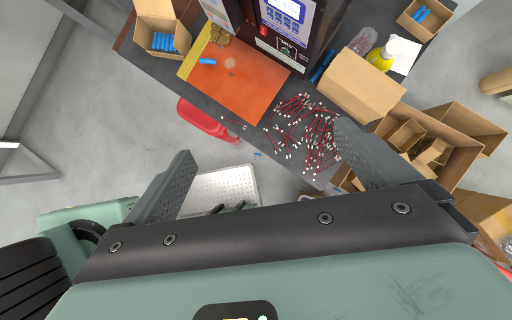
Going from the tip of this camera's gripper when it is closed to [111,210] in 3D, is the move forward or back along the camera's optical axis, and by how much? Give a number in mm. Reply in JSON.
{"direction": "forward", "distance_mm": 172}

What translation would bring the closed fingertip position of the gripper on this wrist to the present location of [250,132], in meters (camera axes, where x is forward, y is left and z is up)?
(0.455, 0.021, 0.075)

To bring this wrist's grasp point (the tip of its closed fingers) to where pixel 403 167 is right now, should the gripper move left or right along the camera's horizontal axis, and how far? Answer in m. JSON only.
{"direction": "right", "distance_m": 0.060}

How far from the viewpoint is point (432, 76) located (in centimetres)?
119.7

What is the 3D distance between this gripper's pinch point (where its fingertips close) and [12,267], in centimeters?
31.4

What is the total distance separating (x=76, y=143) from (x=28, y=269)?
179.5 cm

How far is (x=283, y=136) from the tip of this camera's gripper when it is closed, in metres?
0.45

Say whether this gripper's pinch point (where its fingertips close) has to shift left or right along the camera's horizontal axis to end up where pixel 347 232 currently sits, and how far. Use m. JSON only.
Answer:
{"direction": "right", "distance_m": 0.021}

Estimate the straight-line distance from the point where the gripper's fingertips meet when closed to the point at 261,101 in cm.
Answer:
43.3

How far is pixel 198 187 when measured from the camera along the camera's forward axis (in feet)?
4.14

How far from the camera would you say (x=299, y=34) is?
0.37 m

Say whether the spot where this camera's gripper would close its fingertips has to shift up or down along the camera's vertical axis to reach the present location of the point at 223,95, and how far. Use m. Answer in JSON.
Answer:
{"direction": "up", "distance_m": 0.178}

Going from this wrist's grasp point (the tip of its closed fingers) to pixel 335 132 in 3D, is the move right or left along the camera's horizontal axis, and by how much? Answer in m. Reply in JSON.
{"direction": "right", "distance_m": 0.053}

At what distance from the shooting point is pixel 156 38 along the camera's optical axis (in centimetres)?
61.1

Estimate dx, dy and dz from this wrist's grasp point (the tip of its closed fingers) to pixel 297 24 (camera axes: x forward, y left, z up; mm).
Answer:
(196, -71, 231)

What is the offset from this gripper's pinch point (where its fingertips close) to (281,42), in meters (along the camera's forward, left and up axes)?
(0.295, -0.055, 0.259)

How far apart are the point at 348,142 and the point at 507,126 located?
1780mm

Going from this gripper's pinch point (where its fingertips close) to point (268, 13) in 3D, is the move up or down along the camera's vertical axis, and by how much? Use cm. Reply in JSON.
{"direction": "up", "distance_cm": 26.7}

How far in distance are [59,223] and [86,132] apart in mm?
1603

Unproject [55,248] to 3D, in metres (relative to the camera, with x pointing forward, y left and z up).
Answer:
(0.277, 0.286, -0.126)
